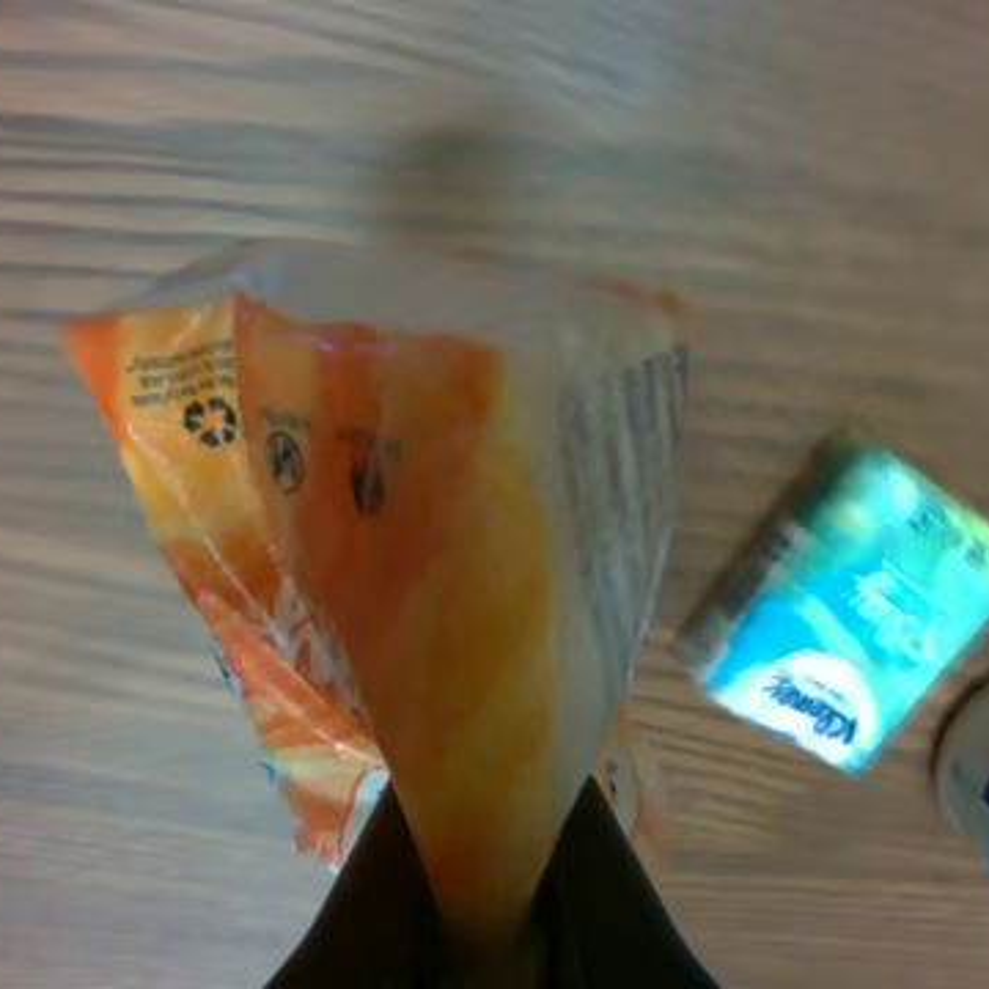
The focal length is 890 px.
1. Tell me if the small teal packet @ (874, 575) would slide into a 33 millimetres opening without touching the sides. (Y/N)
N
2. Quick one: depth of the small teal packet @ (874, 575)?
about 215 millimetres
